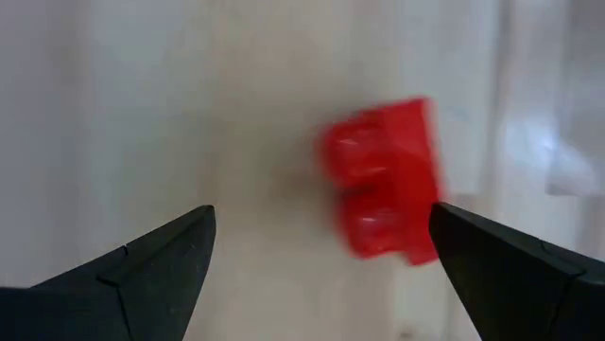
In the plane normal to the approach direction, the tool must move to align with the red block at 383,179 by 2.1 centimeters right and 1.0 centimeters up.
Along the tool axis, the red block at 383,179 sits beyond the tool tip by 1.4 centimeters.
